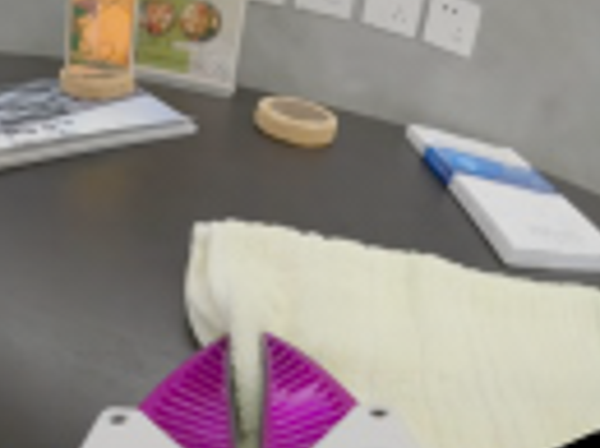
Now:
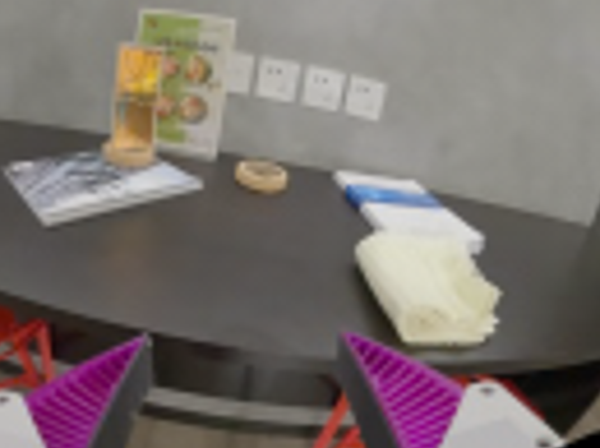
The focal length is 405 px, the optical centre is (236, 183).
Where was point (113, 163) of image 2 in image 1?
[69, 94]
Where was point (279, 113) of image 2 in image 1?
[328, 33]
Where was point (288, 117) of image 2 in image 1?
[341, 41]
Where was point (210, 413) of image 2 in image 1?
hidden
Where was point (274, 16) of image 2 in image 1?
out of view
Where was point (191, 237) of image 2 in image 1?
[138, 220]
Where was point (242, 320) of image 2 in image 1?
out of view
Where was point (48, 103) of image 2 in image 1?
[22, 27]
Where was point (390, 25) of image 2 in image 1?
out of view
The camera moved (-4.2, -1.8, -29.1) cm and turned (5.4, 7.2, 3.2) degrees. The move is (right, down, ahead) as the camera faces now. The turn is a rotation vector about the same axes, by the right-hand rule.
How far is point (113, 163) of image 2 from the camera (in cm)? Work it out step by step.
Match in image 1: (69, 94)
Lens distortion: too large to triangulate
Depth ≈ 74.5 cm
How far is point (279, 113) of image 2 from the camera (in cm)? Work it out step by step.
Match in image 1: (328, 33)
Lens distortion: too large to triangulate
Depth ≈ 90.3 cm
